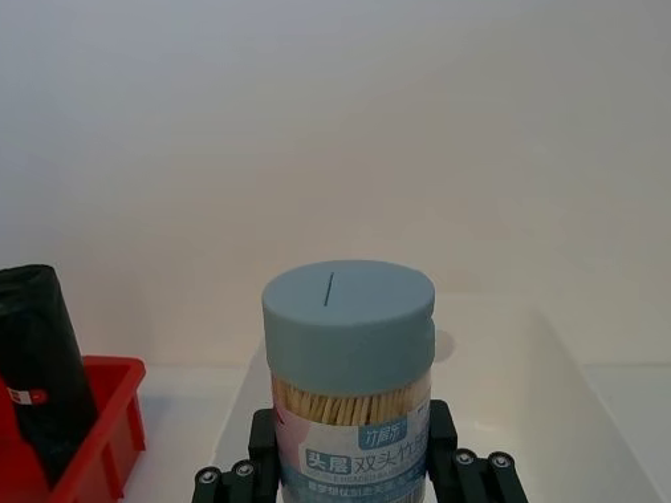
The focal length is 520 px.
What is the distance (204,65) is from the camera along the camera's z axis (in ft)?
1.313

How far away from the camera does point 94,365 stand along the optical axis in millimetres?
396

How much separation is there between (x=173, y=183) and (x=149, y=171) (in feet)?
0.070

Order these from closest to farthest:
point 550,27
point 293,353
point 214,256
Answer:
1. point 293,353
2. point 550,27
3. point 214,256

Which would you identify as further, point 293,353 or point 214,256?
point 214,256

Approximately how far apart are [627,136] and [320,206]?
25.0 cm

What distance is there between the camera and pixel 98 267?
47.1cm

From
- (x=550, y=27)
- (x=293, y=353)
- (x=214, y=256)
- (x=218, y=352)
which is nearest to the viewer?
(x=293, y=353)

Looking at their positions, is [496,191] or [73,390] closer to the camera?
[73,390]

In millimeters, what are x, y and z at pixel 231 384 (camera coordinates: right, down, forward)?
(-95, 122, 477)

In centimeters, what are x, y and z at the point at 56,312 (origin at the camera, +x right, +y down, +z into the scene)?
(-17.0, 3.7, 31.7)

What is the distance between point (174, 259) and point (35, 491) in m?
0.204

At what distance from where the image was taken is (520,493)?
0.128 m

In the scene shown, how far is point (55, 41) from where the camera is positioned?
398mm

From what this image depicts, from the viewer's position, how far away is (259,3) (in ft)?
1.253

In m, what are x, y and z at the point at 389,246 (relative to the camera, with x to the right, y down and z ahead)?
(0.046, -0.004, 0.451)

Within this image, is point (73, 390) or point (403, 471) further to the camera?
point (73, 390)

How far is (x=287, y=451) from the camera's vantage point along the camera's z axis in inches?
5.36

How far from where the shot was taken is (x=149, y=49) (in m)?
0.398

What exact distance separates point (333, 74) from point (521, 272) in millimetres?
232

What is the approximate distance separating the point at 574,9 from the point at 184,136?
307mm

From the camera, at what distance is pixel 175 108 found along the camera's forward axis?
413 mm

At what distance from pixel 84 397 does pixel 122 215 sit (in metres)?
0.167
